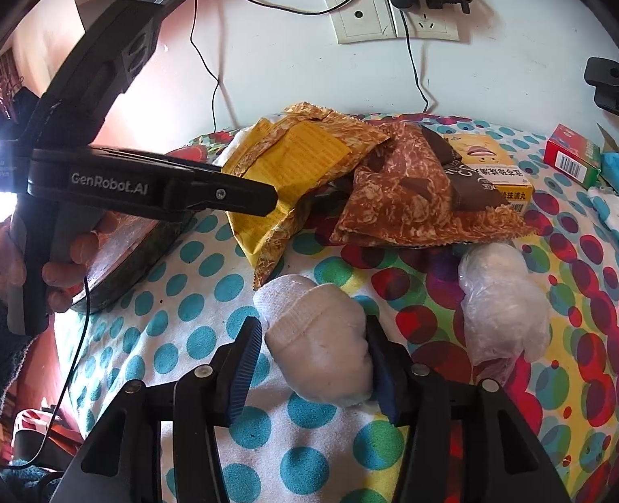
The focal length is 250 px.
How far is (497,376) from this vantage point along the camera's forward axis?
8.2 centimetres

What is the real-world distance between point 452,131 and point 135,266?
379mm

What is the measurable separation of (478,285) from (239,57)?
1.567 feet

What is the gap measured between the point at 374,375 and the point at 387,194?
76 mm

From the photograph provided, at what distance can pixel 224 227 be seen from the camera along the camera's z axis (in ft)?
0.73

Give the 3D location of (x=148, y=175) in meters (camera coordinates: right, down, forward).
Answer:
(-0.060, -0.029, 0.076)

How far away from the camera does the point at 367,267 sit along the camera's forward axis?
5.94 inches

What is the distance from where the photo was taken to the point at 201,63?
0.36m

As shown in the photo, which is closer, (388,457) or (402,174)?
(388,457)

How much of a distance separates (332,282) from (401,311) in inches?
1.80

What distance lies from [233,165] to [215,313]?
101mm

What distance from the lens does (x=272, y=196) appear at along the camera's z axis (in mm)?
133

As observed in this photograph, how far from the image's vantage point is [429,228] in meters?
0.10

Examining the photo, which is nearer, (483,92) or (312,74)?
(483,92)

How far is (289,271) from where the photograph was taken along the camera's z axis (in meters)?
0.17

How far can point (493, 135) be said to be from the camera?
22.2 cm

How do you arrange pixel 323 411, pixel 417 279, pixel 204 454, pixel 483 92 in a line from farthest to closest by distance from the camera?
pixel 483 92, pixel 417 279, pixel 323 411, pixel 204 454

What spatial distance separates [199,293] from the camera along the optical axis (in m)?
0.17

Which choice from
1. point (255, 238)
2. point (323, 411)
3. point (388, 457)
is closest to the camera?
point (388, 457)

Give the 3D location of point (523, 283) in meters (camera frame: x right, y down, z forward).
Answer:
(0.089, 0.012, 0.074)

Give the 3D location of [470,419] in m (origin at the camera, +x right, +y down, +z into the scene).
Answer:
(0.053, 0.054, 0.055)

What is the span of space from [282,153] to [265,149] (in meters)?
0.01

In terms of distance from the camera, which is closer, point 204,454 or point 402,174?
point 204,454
